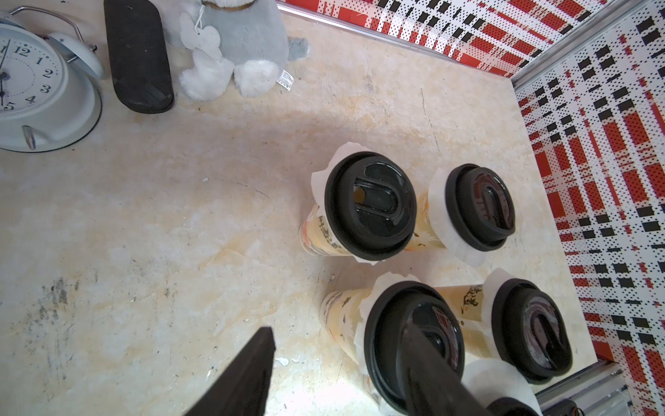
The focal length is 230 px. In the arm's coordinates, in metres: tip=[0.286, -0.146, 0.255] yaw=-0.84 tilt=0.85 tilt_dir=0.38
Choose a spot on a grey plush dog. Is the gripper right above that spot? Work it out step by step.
Grey plush dog: at (257, 48)
Going straight down, the gripper lands at: (269, 303)
Offset right in the image: about -0.051 m
Offset up in the image: about 0.303 m
Image right, in the arm's axes = (cos(yaw), sin(yaw)) = (cos(-0.84), sin(-0.84)) = (0.667, -0.745)
Image up, in the arm's axes = (-sin(yaw), cos(yaw)) = (0.745, 0.667)
Move = offset right * image right + offset up * image up = -0.051 * (0.667, -0.745) + 0.303 * (0.745, 0.667) = (0.192, 0.240) m
Goal = tip + move = (0.286, -0.146) + (0.192, 0.240) = (0.478, 0.094) m
Length of the move = sqrt(0.192^2 + 0.240^2) = 0.307 m
Lined up (within 0.02 m)? 0.307 >= 0.02, so no
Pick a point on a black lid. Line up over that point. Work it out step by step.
Black lid: at (370, 195)
Going straight down, the gripper lands at: (269, 303)
Offset right in the image: about 0.054 m
Offset up in the image: about 0.086 m
Image right, in the arm's axes = (cos(yaw), sin(yaw)) = (cos(-0.84), sin(-0.84)) = (0.667, -0.745)
Image up, in the arm's axes = (-sin(yaw), cos(yaw)) = (0.745, 0.667)
Move = offset right * image right + offset up * image up = 0.054 * (0.667, -0.745) + 0.086 * (0.745, 0.667) = (0.100, 0.017) m
Goal = tip + move = (0.286, -0.146) + (0.100, 0.017) = (0.386, -0.129) m
Length of the move = sqrt(0.100^2 + 0.017^2) = 0.101 m
Lined up before the move (within 0.02 m)? 0.101 >= 0.02, so no
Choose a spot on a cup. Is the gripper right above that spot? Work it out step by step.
Cup: at (511, 321)
Going straight down, the gripper lands at: (269, 303)
Offset right in the image: about 0.203 m
Offset up in the image: about -0.012 m
Image right, in the arm's axes = (cos(yaw), sin(yaw)) = (cos(-0.84), sin(-0.84)) = (0.667, -0.745)
Image up, in the arm's axes = (-sin(yaw), cos(yaw)) = (0.745, 0.667)
Move = offset right * image right + offset up * image up = 0.203 * (0.667, -0.745) + (-0.012) * (0.745, 0.667) = (0.126, -0.159) m
Goal = tip + move = (0.286, -0.146) + (0.126, -0.159) = (0.412, -0.305) m
Length of the move = sqrt(0.126^2 + (-0.159)^2) = 0.203 m
Lined up (within 0.02 m)? 0.203 >= 0.02, so no
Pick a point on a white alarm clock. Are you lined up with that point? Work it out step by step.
White alarm clock: at (63, 88)
Going straight down, the gripper lands at: (269, 303)
Offset right in the image: about -0.234 m
Offset up in the image: about 0.205 m
Image right, in the arm's axes = (cos(yaw), sin(yaw)) = (cos(-0.84), sin(-0.84)) = (0.667, -0.745)
Image up, in the arm's axes = (-sin(yaw), cos(yaw)) = (0.745, 0.667)
Move = offset right * image right + offset up * image up = -0.234 * (0.667, -0.745) + 0.205 * (0.745, 0.667) = (-0.003, 0.311) m
Goal = tip + move = (0.286, -0.146) + (-0.003, 0.311) = (0.283, 0.165) m
Length of the move = sqrt((-0.003)^2 + 0.311^2) = 0.311 m
Lined up (within 0.02 m)? 0.311 >= 0.02, so no
